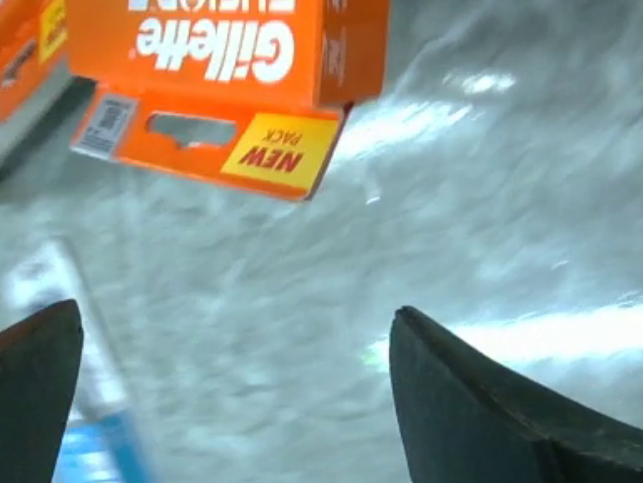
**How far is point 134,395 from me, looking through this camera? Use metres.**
0.396 metres

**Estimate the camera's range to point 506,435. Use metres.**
0.083 metres

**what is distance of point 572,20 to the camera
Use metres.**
0.192 metres

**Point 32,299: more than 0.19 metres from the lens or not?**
yes

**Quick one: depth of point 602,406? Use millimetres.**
216 millimetres

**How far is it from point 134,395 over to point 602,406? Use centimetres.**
27.5 centimetres

